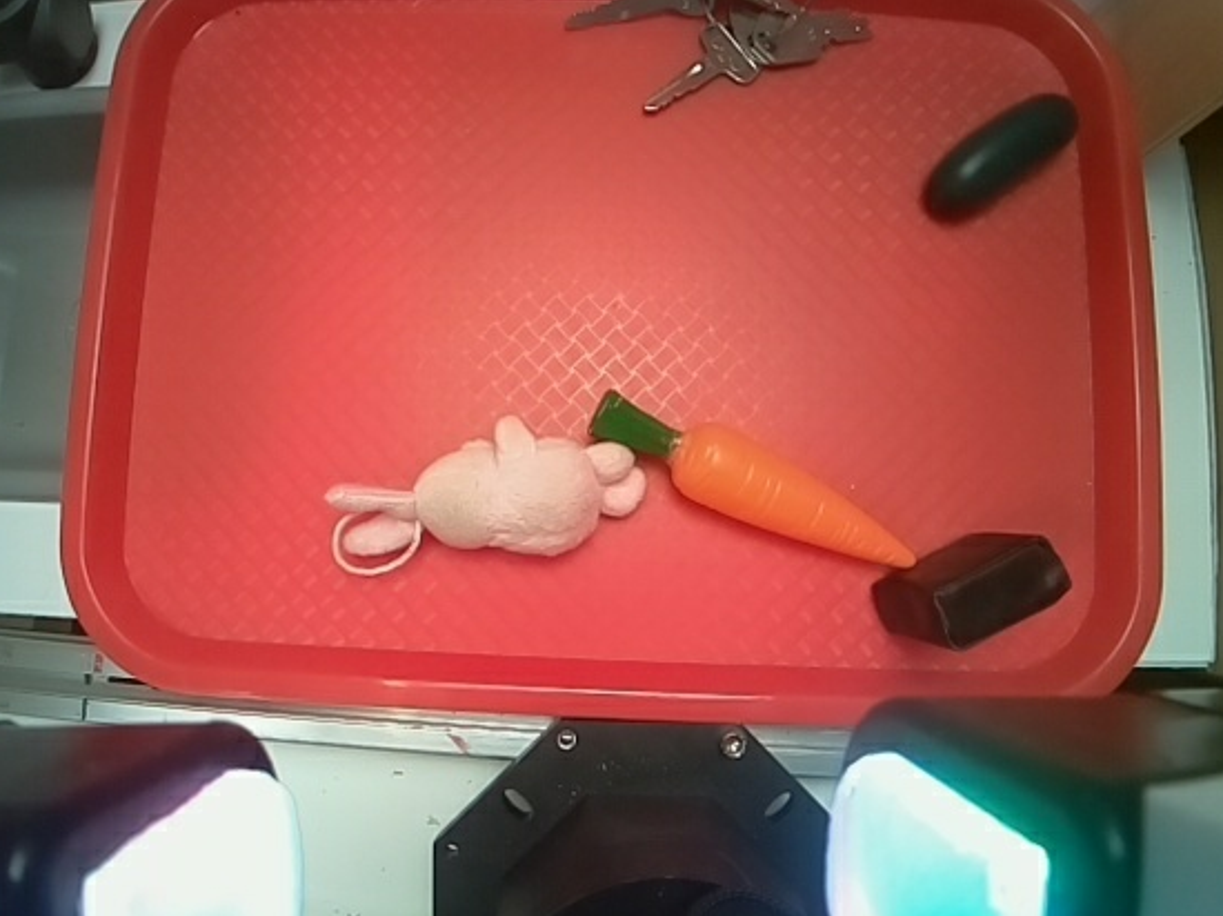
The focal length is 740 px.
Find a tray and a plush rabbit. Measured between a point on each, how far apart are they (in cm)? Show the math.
Tray: at (101, 563), depth ≈ 29.9 cm
Plush rabbit: at (512, 499), depth ≈ 28.4 cm
Difference in the image plane ≈ 17.5 cm
Depth difference = 29.9 - 28.4 = 1.5 cm
Straight-line distance = sqrt(difference in the image plane^2 + depth difference^2) = sqrt(17.5^2 + 1.5^2) = 17.6 cm
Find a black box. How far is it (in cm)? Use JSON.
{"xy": [975, 592], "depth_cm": 24.8}
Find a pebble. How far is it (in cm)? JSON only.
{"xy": [1003, 156], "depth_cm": 29.4}
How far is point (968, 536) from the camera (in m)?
0.29
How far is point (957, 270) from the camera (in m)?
0.31
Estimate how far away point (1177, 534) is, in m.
0.31
